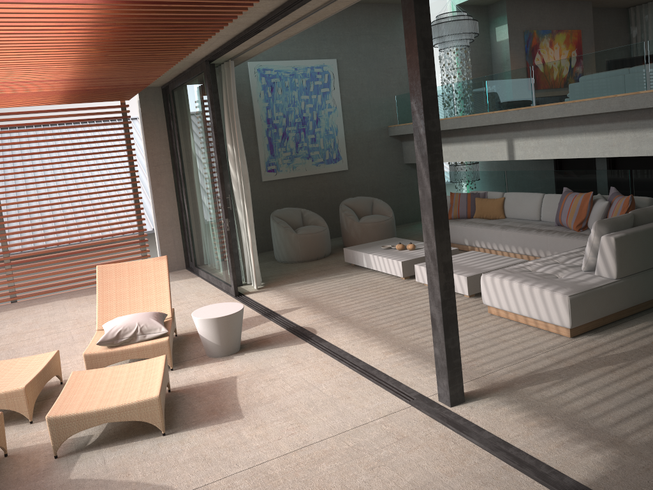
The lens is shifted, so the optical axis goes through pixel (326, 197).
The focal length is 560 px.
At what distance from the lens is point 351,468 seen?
3122mm

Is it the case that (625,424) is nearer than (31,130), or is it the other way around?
(625,424)

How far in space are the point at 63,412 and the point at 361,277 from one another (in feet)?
14.2

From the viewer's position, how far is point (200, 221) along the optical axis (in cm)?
807

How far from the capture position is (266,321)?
5.97 m

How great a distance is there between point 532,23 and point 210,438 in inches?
438

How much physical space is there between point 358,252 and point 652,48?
4324 millimetres

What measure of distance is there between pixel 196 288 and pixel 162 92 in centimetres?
324

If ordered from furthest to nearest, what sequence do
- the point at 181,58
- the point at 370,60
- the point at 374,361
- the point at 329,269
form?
the point at 370,60, the point at 329,269, the point at 181,58, the point at 374,361

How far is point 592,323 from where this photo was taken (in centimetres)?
465

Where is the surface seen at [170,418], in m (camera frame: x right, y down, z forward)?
(-1.10, 1.55, 3.96)

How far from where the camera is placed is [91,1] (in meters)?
3.38

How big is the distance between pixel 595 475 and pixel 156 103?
7.88 meters

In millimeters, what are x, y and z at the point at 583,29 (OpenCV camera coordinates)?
(5808, -3805, 12720)

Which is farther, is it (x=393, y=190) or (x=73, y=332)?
(x=393, y=190)

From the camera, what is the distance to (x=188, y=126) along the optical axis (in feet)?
26.0

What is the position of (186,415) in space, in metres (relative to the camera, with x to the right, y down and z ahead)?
(-0.99, 1.54, 3.99)

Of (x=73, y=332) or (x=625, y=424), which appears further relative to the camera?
(x=73, y=332)

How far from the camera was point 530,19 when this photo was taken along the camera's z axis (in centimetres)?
1194

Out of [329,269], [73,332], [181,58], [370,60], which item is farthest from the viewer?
[370,60]

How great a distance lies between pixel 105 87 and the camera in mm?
6965

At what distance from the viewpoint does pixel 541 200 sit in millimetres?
7746

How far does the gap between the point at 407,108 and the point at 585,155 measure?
388cm
